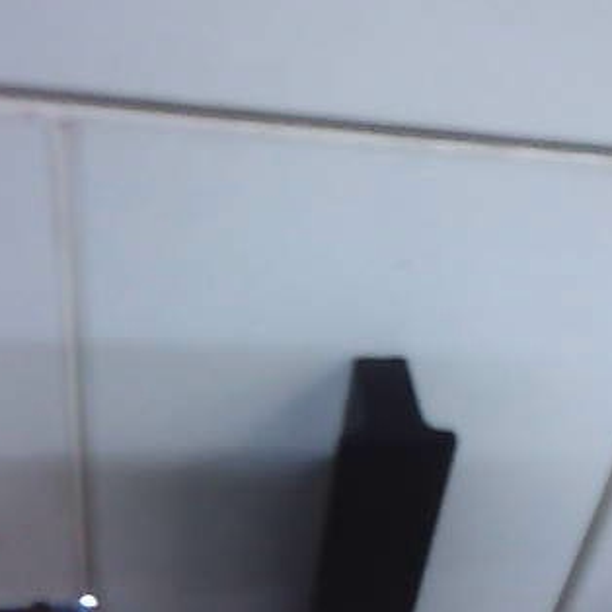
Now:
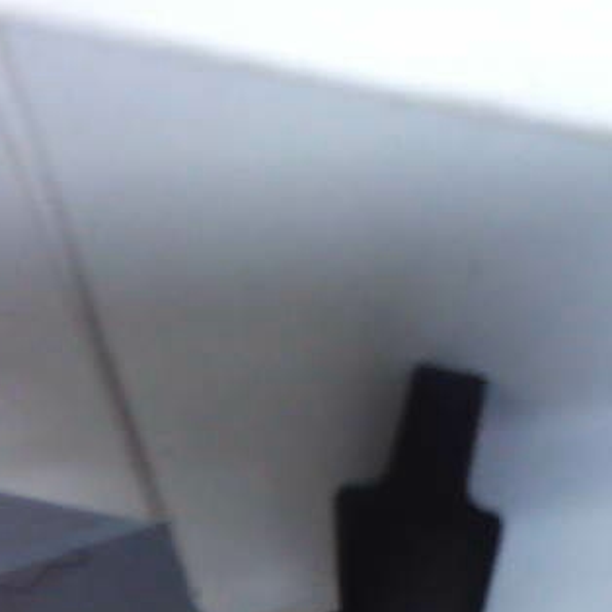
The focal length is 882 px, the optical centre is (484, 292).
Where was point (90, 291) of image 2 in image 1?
moved
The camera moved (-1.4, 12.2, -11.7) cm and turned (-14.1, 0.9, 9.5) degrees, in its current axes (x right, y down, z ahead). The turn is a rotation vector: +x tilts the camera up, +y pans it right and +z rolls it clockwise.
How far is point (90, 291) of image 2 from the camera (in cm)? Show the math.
Same point in image 1: it moved, so can't triangulate
Depth ≈ 8.2 cm
